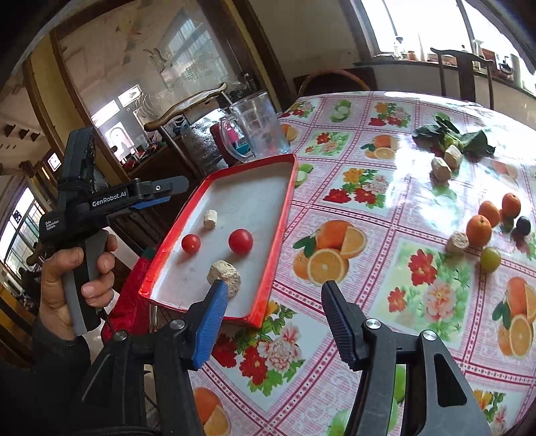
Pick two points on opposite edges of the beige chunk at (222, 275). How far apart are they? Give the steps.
Real size: about 4.0 cm
Edge pixels: (210, 267), (239, 287)
Size in pixels = sqrt((239 - 210)^2 + (287 - 267)^2) = 35 px
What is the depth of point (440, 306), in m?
0.134
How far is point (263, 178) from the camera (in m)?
0.387
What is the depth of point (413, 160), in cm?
27.4
